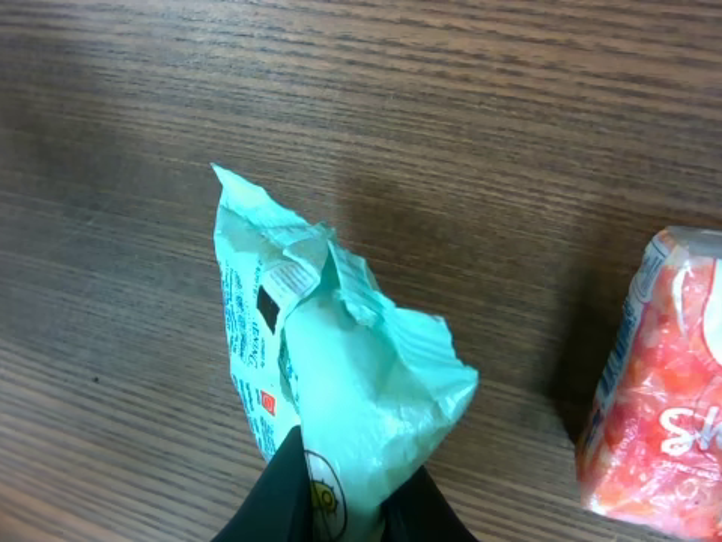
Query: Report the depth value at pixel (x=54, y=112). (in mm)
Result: 161mm
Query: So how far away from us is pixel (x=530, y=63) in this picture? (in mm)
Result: 120mm
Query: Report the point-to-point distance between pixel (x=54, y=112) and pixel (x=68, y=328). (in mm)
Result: 86mm
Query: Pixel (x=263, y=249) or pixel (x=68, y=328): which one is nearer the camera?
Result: Pixel (x=263, y=249)
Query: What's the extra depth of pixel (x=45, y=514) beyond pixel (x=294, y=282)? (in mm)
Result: 165mm
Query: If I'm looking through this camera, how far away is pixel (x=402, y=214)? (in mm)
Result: 141mm
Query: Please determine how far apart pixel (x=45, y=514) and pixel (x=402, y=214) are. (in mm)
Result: 249mm
